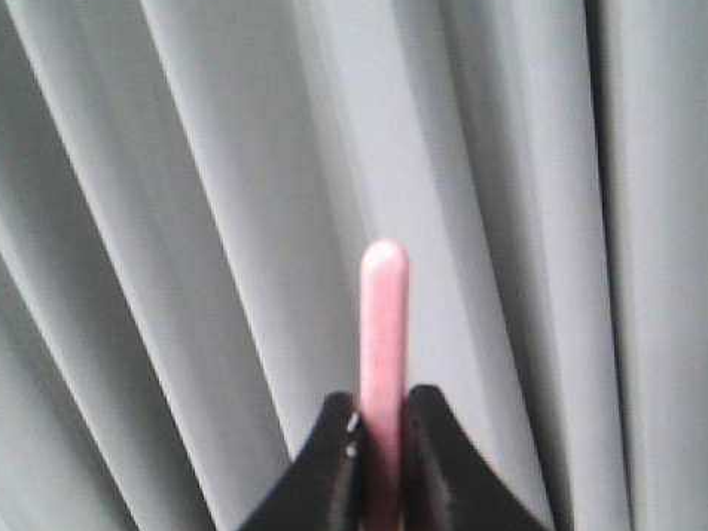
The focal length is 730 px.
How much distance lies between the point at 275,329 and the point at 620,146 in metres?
0.26

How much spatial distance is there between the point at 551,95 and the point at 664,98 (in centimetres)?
6.0

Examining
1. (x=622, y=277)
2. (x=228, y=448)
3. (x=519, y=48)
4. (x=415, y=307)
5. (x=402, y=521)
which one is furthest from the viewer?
(x=228, y=448)

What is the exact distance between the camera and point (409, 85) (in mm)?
404

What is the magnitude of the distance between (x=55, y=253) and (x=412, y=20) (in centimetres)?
30.2

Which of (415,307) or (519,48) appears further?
(415,307)

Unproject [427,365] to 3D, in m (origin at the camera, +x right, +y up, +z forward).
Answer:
(0.051, -0.069, 0.507)

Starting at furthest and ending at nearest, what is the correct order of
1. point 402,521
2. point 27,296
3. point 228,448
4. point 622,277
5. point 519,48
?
point 228,448 → point 27,296 → point 622,277 → point 519,48 → point 402,521

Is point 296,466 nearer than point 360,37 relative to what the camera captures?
Yes

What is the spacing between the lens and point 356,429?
100 millimetres

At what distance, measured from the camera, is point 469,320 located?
48.1 cm

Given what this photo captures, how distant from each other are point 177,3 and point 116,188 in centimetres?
13.3

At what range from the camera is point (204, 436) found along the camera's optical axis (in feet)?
1.90

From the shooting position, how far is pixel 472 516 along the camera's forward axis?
7.8cm

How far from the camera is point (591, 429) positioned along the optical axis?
49.6 cm

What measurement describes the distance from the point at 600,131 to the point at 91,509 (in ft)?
1.66

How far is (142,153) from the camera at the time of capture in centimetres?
48.2

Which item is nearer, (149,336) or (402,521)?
(402,521)

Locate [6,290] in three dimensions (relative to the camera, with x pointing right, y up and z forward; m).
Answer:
(-0.259, -0.019, 0.562)

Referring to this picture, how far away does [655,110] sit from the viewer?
389 millimetres

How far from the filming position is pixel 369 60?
1.336 ft

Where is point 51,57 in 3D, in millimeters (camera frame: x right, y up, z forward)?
(-178, 123, 439)

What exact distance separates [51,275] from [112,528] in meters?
0.24
